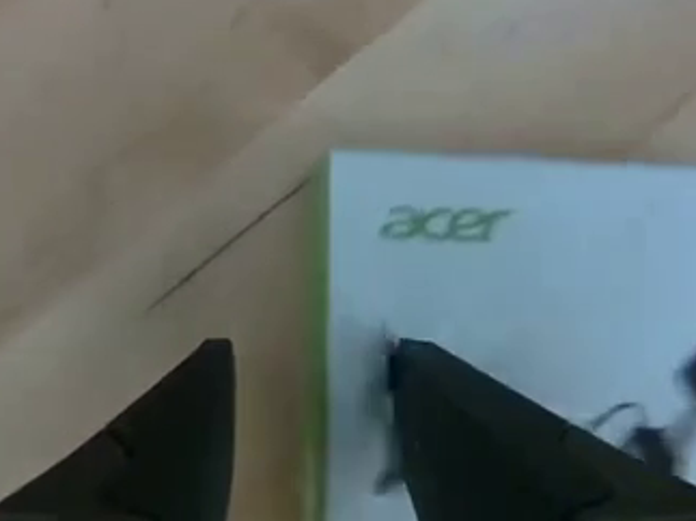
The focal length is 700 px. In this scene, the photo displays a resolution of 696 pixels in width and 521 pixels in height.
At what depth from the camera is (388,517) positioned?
11.3 cm

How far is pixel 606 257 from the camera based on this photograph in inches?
4.95

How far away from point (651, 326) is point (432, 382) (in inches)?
2.08

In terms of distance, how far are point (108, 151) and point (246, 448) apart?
0.056 m

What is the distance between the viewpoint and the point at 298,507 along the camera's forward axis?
11.9 cm

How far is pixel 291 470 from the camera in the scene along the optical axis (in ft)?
0.393

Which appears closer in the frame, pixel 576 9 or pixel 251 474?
pixel 251 474

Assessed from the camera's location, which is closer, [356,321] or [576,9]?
[356,321]

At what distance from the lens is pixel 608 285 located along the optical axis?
12.5cm

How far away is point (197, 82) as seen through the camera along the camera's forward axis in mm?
122

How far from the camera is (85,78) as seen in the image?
11.7cm

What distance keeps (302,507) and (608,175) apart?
0.254ft

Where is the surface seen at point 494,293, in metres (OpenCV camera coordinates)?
(0.024, 0.006, 0.121)

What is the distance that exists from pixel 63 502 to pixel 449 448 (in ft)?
0.153

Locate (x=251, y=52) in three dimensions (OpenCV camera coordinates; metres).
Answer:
(-0.018, -0.037, 0.124)

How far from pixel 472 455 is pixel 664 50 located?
0.325ft

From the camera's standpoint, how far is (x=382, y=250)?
0.384 feet

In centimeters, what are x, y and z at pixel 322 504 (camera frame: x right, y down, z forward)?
(-0.4, 3.9, 11.3)

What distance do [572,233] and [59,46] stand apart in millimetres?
94

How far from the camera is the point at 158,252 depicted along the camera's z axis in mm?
118

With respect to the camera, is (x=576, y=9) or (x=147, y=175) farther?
(x=576, y=9)
